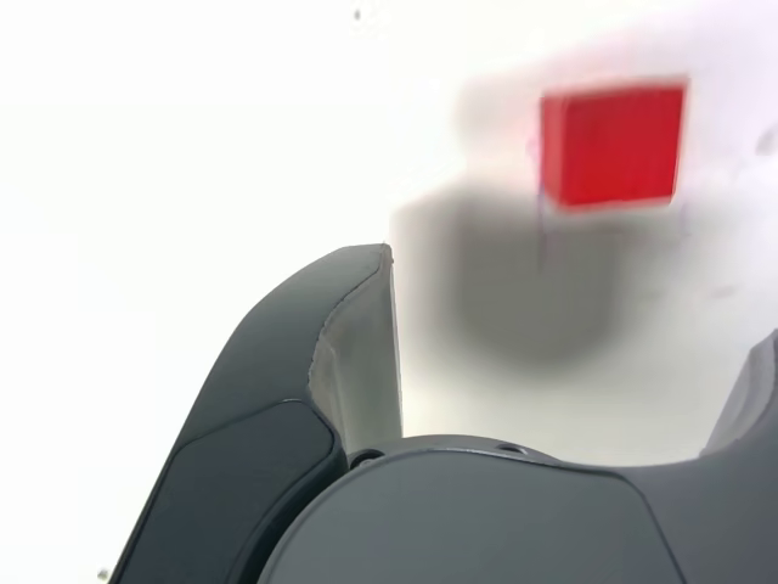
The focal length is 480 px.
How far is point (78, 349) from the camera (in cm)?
27.4
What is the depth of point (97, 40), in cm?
20.3
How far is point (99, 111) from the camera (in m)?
0.215
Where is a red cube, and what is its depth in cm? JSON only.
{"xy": [612, 139], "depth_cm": 16.4}
